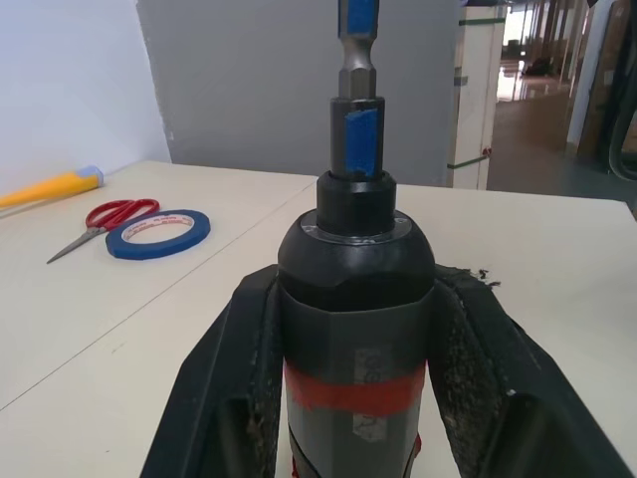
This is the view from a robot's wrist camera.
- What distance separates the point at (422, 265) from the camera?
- 0.076 metres from the camera.
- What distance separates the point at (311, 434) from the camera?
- 0.089 metres from the camera.
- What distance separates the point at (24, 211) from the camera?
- 0.523 metres from the camera.
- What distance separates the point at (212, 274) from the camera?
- 0.346 metres from the camera.
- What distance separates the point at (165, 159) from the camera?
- 0.774 metres from the camera.
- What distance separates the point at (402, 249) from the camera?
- 0.074 metres from the camera.
